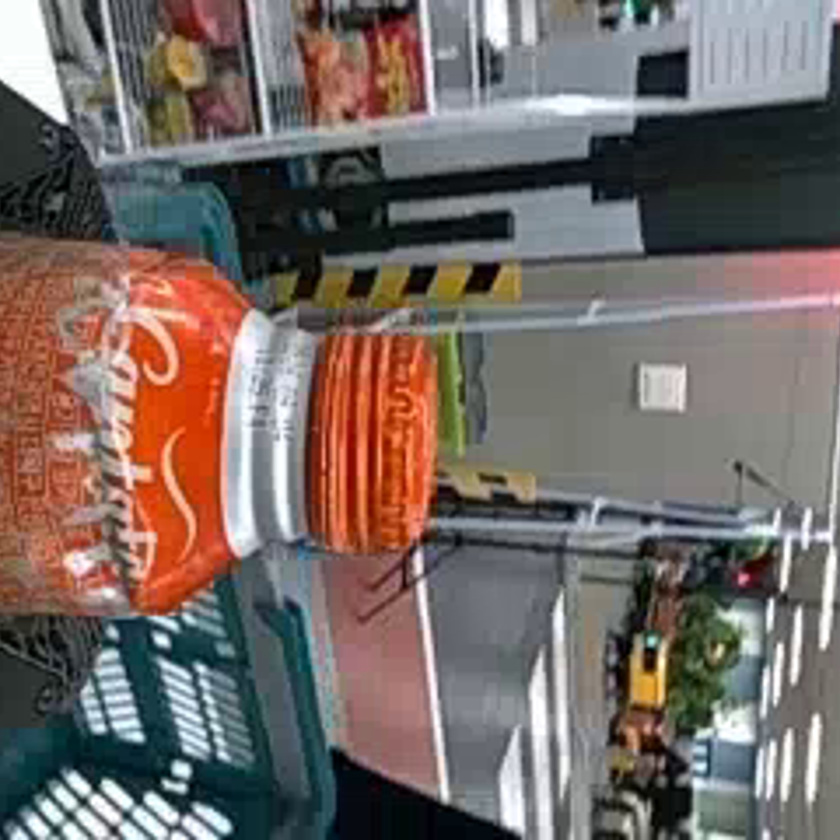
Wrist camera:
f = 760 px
The estimate for the length of the orange cap located at (372, 442) is 4.0 centimeters.
The true width of the orange cap located at (372, 442) is 2.4 centimeters.
The orange cap located at (372, 442) appears at a camera distance of 13.5 centimeters.
